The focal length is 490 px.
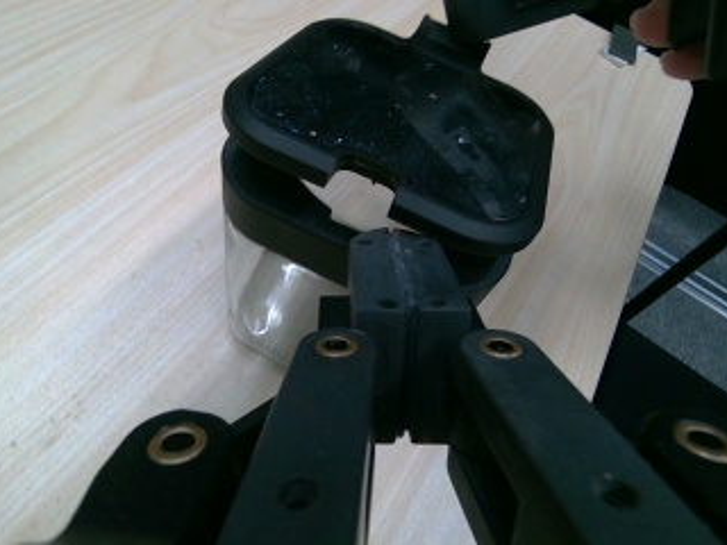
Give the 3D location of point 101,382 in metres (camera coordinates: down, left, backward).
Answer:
(0.036, 0.087, -0.161)

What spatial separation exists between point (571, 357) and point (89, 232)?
20.1 cm

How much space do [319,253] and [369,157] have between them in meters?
0.028

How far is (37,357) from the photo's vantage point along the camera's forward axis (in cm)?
16.1

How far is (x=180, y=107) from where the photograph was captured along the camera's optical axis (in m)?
0.236

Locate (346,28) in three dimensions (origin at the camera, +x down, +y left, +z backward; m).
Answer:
(-0.071, 0.005, -0.142)

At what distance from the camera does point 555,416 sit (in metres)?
0.061

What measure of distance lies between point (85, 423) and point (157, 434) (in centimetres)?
11.6

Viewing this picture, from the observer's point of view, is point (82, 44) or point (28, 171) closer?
point (28, 171)

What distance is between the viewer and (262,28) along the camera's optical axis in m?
0.284

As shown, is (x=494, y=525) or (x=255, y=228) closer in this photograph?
(x=494, y=525)

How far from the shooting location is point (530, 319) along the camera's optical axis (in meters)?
0.213

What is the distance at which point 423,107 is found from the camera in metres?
0.131

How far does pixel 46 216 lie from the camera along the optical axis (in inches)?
7.45

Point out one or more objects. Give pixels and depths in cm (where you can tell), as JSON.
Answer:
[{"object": "lid", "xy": [394, 112], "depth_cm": 12.8}, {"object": "clear container", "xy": [269, 296]}]

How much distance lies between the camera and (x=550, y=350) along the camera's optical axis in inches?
8.15

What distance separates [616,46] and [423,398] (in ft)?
1.224

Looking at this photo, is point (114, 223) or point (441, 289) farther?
point (114, 223)
